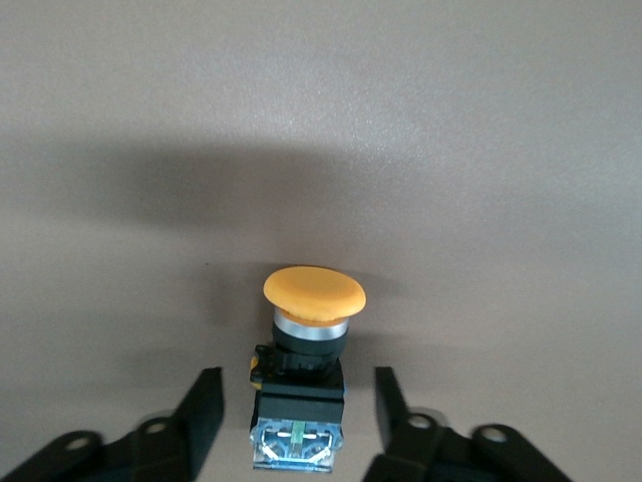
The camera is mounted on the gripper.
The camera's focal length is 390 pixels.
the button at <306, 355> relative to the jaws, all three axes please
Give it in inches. 0.2 inches to the right, then 0.8 inches up, then 0.6 inches back
